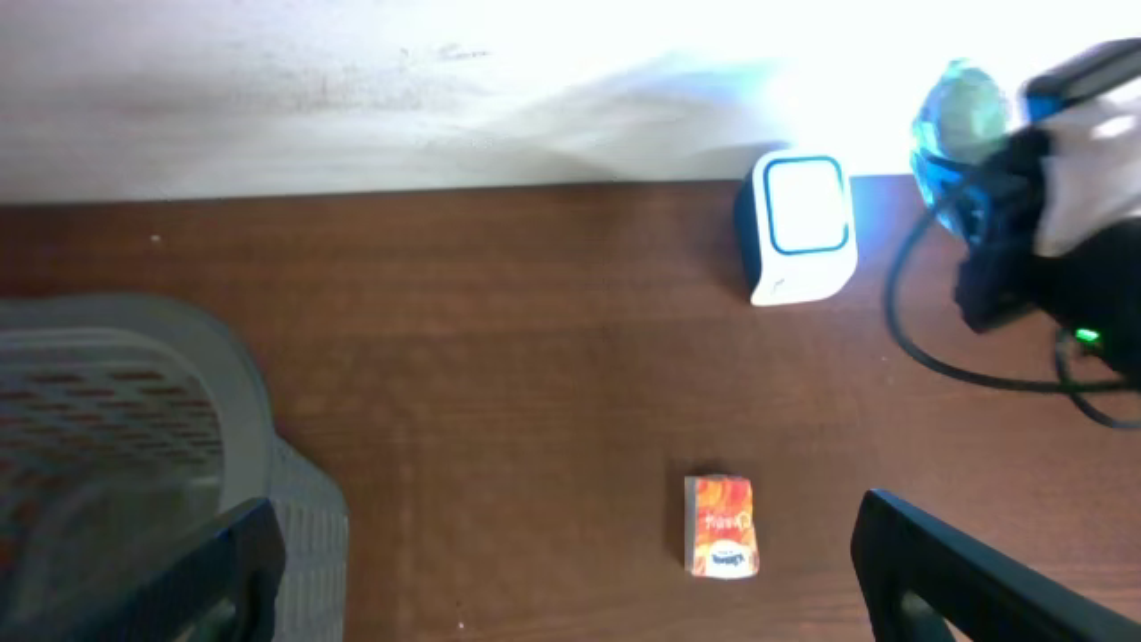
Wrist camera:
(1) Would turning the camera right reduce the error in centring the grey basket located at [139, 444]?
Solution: no
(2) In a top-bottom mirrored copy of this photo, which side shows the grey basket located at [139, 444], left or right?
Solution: left
